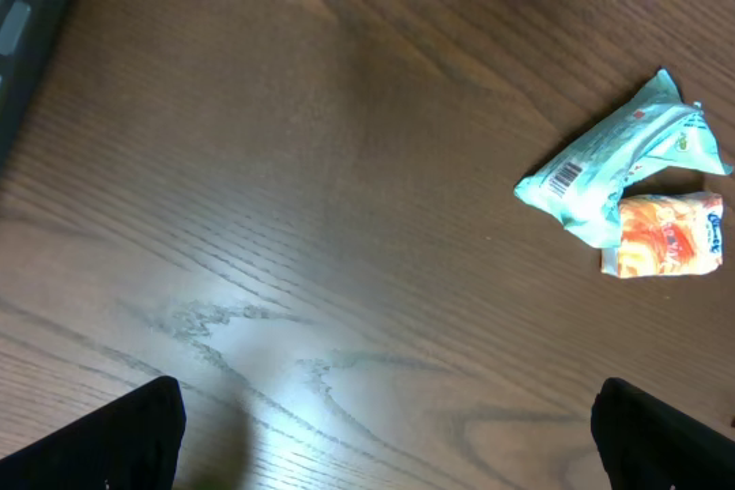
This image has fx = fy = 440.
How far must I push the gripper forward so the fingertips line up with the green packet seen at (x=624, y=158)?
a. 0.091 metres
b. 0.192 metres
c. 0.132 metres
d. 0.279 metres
b
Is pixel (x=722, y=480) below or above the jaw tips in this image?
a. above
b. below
b
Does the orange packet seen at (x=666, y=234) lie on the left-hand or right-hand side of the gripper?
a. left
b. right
b
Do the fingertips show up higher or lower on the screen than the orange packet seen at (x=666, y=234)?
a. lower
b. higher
a
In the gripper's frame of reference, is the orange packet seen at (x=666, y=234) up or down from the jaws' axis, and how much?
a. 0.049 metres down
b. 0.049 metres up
a
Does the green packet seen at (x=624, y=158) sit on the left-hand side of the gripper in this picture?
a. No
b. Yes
a
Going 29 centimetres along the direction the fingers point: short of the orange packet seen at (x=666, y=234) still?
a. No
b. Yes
a
